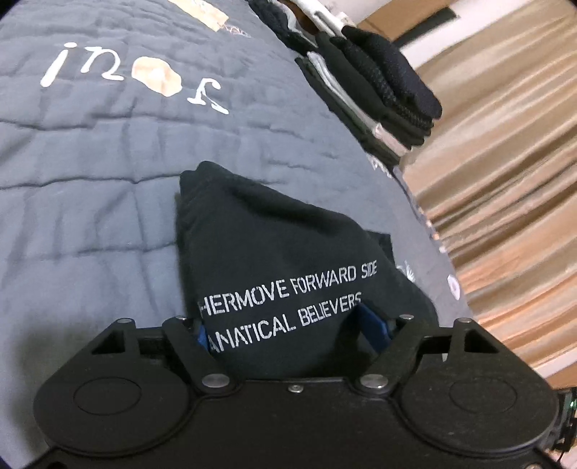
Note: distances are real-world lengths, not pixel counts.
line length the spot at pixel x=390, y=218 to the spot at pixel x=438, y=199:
104.9 cm.
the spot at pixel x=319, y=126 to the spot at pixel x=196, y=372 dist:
44.1 cm.
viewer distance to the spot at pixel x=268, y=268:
12.1 cm.
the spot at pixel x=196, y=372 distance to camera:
6.2 cm.
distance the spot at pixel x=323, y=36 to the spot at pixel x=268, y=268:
74.3 cm.
